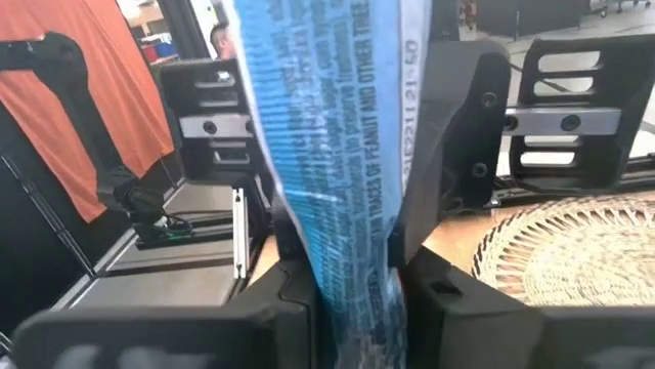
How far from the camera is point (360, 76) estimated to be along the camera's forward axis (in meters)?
0.05

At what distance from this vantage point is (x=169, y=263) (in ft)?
6.77

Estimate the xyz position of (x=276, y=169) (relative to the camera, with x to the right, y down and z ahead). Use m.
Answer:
(-0.009, -0.003, 0.062)

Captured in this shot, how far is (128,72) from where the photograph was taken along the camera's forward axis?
8.477 feet

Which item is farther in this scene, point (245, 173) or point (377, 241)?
point (245, 173)

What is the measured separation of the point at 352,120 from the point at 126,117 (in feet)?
9.63

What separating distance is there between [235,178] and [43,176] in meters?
2.24

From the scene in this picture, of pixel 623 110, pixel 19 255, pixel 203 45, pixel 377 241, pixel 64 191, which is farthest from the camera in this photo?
pixel 64 191

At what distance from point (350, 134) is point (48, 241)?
2.34m

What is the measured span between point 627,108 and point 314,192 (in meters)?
0.13

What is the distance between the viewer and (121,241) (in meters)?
2.37

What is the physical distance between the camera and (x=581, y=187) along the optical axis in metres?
0.13

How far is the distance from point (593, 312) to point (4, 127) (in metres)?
2.31

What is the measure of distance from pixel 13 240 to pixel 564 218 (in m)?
2.24

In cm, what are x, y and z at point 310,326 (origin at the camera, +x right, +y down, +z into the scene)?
(-0.3, 2.7, 6.2)

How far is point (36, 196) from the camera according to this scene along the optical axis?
1751 mm

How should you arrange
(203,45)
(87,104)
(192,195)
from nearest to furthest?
1. (203,45)
2. (87,104)
3. (192,195)

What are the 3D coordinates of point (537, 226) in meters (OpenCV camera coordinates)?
(0.314, 0.063, 0.485)

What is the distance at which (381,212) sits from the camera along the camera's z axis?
0.06 meters

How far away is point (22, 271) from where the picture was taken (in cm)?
163.7

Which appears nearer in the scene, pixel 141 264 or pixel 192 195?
pixel 141 264

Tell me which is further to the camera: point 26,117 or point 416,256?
point 26,117

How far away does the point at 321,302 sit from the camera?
2.81 inches
